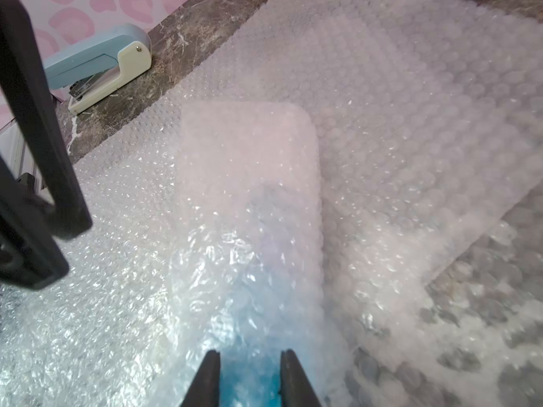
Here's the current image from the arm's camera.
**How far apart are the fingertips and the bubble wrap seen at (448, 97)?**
Around 194 mm, I'd say.

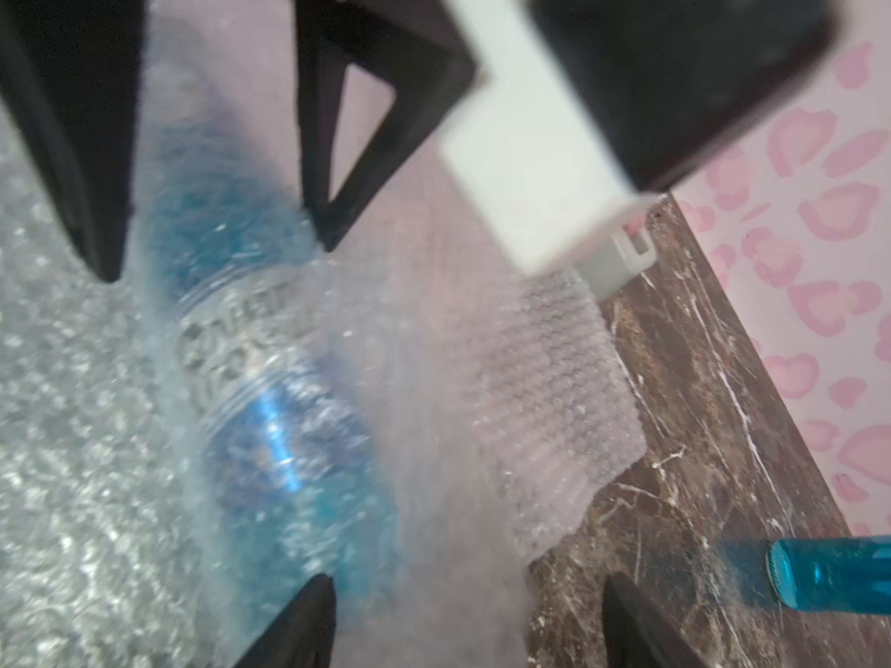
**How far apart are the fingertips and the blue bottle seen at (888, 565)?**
Around 370 mm, I'd say.

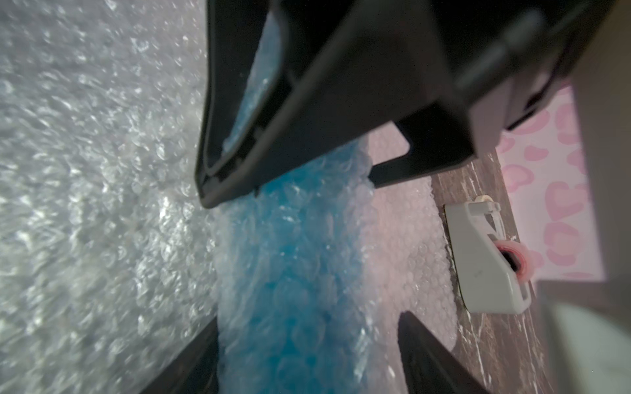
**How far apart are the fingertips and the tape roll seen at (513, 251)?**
Around 254 mm, I'd say.

